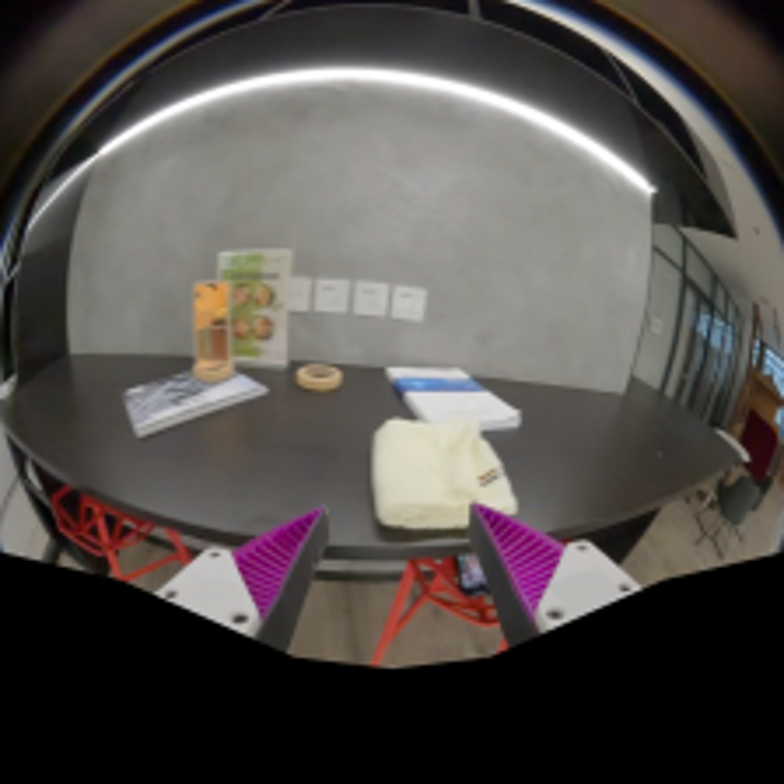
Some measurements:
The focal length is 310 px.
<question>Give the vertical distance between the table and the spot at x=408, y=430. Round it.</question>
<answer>5 cm.</answer>
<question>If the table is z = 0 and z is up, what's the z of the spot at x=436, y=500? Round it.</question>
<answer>3 cm.</answer>
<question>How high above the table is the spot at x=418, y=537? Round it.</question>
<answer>0 cm.</answer>
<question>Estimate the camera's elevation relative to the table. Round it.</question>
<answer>27 cm.</answer>
